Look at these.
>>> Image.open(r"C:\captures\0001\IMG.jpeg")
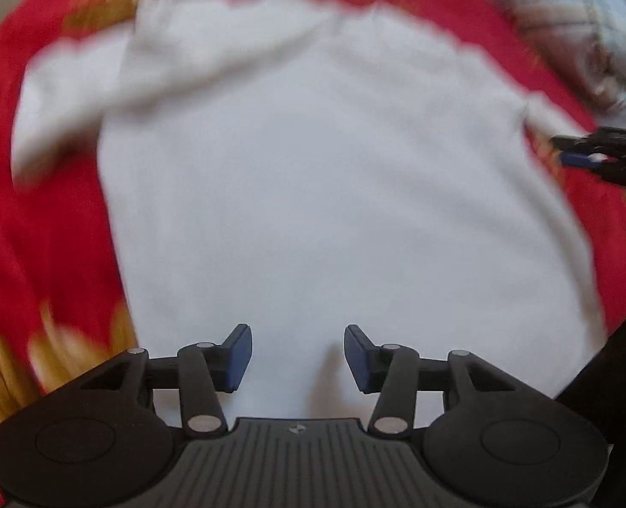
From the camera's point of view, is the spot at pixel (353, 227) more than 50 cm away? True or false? False.
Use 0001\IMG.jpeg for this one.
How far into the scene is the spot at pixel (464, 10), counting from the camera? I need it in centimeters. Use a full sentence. Measured from the camera, the spot at pixel (464, 10) is 61.9 cm away.
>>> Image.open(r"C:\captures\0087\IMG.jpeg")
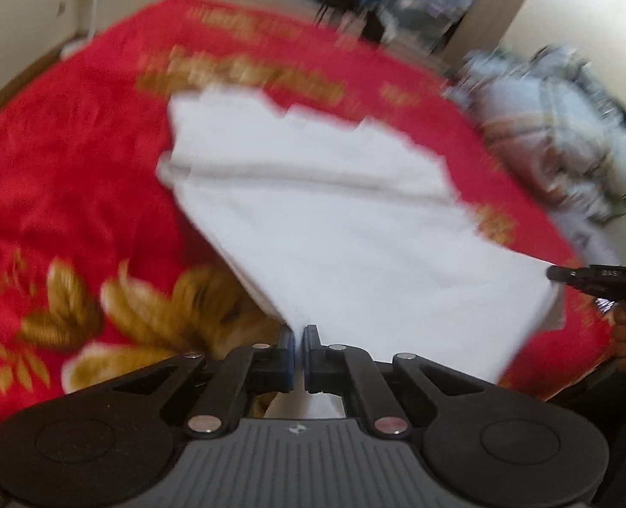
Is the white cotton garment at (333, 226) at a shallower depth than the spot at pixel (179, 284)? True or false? False.
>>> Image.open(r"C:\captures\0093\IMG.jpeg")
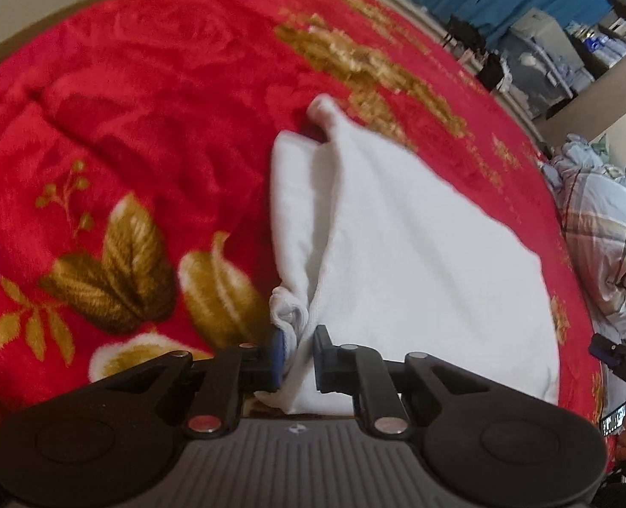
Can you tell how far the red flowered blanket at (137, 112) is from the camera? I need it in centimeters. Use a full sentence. The z-distance from the camera to the red flowered blanket at (137, 112) is 19.3 cm.
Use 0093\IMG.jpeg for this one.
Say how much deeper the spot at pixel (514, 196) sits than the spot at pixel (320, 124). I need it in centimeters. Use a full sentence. Compared with the spot at pixel (320, 124), the spot at pixel (514, 196) is farther from the lens by 35.9 cm.
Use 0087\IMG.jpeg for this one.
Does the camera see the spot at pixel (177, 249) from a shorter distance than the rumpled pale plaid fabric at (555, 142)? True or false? True.
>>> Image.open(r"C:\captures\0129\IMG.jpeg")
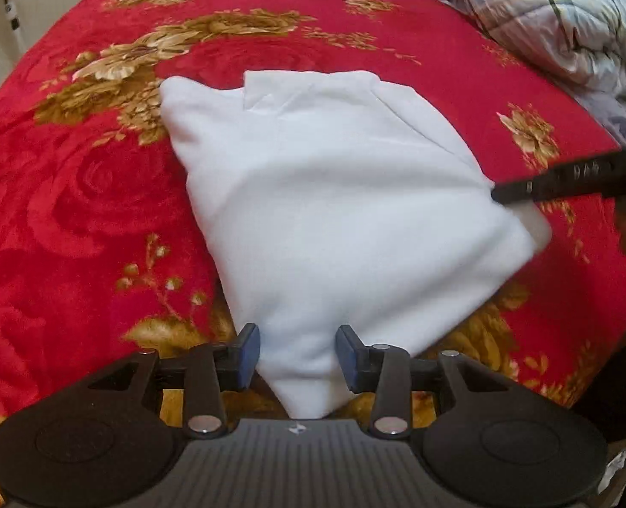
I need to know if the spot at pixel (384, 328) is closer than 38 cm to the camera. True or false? True.
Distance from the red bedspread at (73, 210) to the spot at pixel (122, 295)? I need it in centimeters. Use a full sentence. The real-world distance between the spot at pixel (122, 295) and the red bedspread at (73, 210) is approximately 10.2 cm.
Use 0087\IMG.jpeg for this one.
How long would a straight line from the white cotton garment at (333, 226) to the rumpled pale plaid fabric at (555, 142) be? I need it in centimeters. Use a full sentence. In the real scene, the white cotton garment at (333, 226) and the rumpled pale plaid fabric at (555, 142) are separated by 97.3 cm, point to point.
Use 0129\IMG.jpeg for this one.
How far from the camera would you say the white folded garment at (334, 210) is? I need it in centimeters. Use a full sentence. The distance between the camera and the white folded garment at (334, 210) comes out to 17.7 cm.
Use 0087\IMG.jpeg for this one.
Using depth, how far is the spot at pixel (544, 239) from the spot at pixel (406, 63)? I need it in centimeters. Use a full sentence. The direct distance between the spot at pixel (544, 239) and the spot at pixel (406, 63) works out to 134.7 cm.
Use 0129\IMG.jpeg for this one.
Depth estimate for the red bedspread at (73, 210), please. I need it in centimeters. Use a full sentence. The camera is separated from the red bedspread at (73, 210) by 20.9 cm.
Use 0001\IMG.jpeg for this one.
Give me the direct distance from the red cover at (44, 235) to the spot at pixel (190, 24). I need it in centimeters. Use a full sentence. The distance separating the red cover at (44, 235) and the spot at pixel (190, 24) is roughly 25.6 cm.
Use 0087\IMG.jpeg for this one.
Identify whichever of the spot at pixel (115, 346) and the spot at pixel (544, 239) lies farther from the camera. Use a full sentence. Measured from the camera, the farther of the spot at pixel (115, 346) and the spot at pixel (544, 239) is the spot at pixel (544, 239).
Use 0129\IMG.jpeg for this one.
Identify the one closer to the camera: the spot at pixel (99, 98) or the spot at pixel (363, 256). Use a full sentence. Of the spot at pixel (99, 98) and the spot at pixel (363, 256), the camera is closer to the spot at pixel (363, 256).
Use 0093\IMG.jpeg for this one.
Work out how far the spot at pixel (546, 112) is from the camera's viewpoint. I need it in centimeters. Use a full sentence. Measured from the camera, the spot at pixel (546, 112) is 177.1 cm away.
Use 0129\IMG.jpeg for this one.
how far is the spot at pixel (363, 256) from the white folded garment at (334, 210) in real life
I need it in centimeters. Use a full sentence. The distance of the white folded garment at (334, 210) from the spot at pixel (363, 256) is about 3.1 cm.
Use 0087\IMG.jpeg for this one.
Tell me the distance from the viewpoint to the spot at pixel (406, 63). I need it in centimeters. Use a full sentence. The spot at pixel (406, 63) appears at a camera distance of 154.9 cm.
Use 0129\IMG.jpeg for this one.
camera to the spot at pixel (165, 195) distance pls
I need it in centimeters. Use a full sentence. The estimated depth of the spot at pixel (165, 195) from the camera is 22.9 cm.
